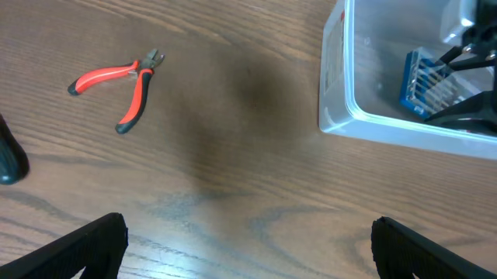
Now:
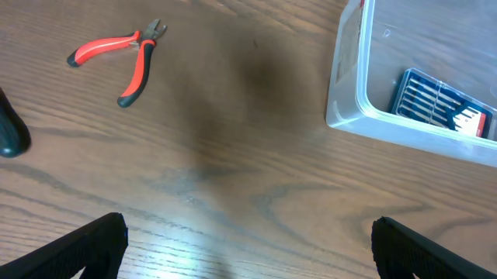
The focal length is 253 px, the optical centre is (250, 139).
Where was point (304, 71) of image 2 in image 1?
[296, 97]
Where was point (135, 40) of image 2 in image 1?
[134, 69]
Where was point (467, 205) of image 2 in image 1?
[458, 225]
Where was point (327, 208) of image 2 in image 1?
[321, 230]
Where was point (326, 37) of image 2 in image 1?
[315, 64]
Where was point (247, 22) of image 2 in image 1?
[240, 51]
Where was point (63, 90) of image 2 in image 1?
[62, 117]
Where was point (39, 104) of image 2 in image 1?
[38, 131]
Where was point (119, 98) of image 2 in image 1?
[117, 125]
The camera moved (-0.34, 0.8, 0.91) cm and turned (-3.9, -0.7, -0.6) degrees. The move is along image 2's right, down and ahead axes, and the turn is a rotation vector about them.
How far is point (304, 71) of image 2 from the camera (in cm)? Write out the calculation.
Match in image 1: (296, 97)
Lens distortion: small
Without the rotation = (296, 97) rotated by (3.9, 0.7, 0.6) degrees = (300, 79)
Parallax in y = 79 - 71 = 8 px, too small to triangulate
Depth by eye ≈ 31.1 cm
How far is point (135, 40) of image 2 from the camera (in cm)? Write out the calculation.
Match in image 1: (134, 69)
Lens distortion: small
Without the rotation = (134, 69) rotated by (3.9, 0.7, 0.6) degrees = (136, 49)
Parallax in y = 49 - 40 = 9 px, too small to triangulate
Depth by eye ≈ 28.3 cm
